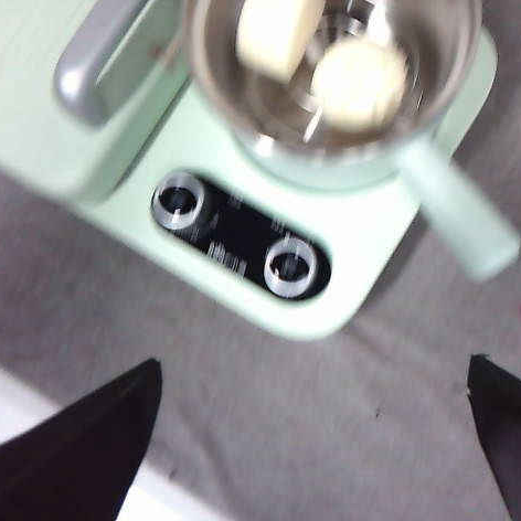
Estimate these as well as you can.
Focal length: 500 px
how much to nudge the hand left or right for the steel handle at (x=115, y=12)
Answer in centimetres.
11.4 cm left
how far forward along the tool axis is the steel handle at (x=115, y=12) relative to the finger tips
Answer in centimetres.
21.1 cm
Determine the vertical component, in the gripper camera image, of the steel handle at (x=115, y=12)'s offset from the gripper's pointing line. Answer in centimetres.
9.8 cm up
